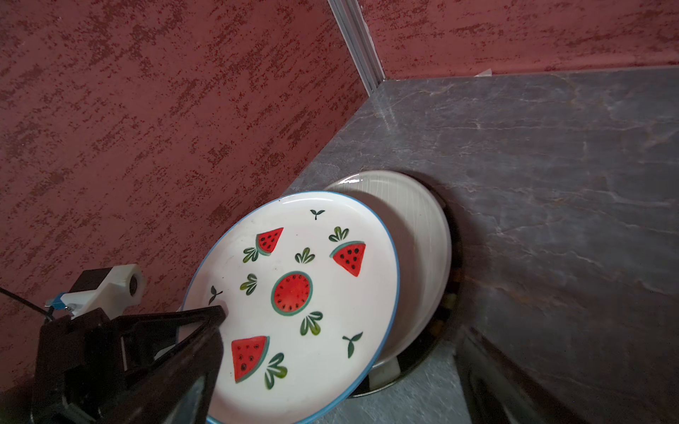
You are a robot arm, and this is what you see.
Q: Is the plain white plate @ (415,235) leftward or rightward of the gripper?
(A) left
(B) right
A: (B)
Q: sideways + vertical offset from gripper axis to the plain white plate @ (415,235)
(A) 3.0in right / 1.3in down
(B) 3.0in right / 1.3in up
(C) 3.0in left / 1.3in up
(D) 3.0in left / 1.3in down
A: (A)
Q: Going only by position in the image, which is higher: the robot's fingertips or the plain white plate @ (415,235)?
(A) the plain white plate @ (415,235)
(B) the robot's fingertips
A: (A)
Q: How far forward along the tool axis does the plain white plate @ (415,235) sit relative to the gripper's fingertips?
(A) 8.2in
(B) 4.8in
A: (B)
